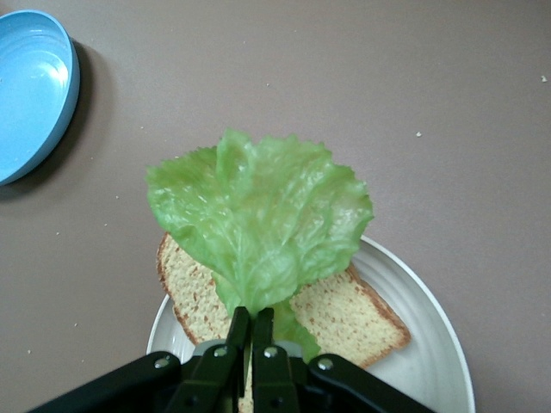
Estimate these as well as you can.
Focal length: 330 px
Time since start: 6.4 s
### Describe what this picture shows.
A black gripper holds a green lettuce leaf over a slice of bread on a white plate, with a blue dish off to one side on a grey-brown surface.

### Compute the depth of the surface at <224, 317> in camera coordinates. Use millimeters. No need to be exact.
About 198mm.

### Camera distance of the bread slice at <344, 314> in millimeters? No need to be exact.
About 191mm.

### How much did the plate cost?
Can't tell from the photo.

### Is the surface at <307, 231> farther from the camera than the surface at <280, 61>? Answer yes or no.
No.

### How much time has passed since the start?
6.4 seconds have passed since the start.

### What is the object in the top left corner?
A blue bowl or plate.

### Estimate the distance from the camera to the lettuce leaf at <259, 220>. Use millimeters. No need to be exact.
About 149mm.

